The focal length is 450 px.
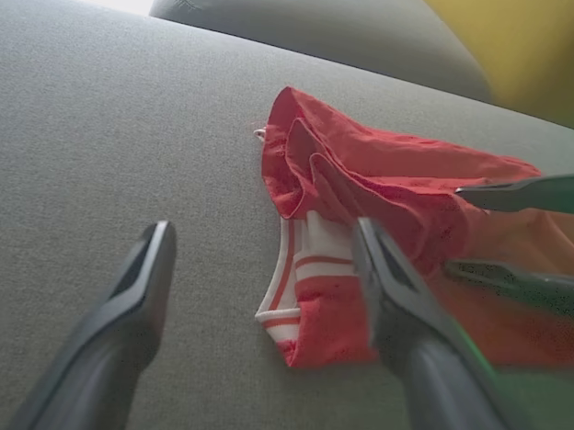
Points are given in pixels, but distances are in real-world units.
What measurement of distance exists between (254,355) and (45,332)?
3.55 inches

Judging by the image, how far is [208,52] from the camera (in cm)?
40.0

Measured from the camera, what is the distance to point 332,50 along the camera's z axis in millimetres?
653

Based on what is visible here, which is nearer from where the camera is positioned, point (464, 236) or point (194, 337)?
point (194, 337)

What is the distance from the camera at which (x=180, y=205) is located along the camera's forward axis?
24.8 centimetres

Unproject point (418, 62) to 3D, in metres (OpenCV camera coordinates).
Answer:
(0.205, -0.240, 0.702)

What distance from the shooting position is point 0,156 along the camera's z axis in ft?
0.761

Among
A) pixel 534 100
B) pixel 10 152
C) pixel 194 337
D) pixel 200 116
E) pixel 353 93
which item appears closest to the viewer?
pixel 194 337

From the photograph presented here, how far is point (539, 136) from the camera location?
50.2cm

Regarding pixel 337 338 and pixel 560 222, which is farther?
pixel 560 222

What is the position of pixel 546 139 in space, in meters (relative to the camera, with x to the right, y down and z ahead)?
(0.284, -0.084, 0.499)

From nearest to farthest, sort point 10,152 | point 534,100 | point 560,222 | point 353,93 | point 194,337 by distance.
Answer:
point 194,337 → point 10,152 → point 560,222 → point 353,93 → point 534,100

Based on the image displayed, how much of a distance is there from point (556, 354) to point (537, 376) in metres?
0.016

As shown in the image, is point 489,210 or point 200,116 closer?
point 489,210

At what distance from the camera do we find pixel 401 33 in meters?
0.713

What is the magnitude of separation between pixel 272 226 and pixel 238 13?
460mm

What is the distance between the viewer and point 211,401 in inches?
7.44

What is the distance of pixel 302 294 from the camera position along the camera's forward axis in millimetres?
222

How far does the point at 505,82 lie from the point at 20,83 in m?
0.765

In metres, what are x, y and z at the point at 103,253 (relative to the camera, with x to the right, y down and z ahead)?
(-0.089, 0.018, 0.213)

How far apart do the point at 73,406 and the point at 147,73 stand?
315mm

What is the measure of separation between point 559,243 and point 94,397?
10.63 inches

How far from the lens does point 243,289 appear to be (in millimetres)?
226
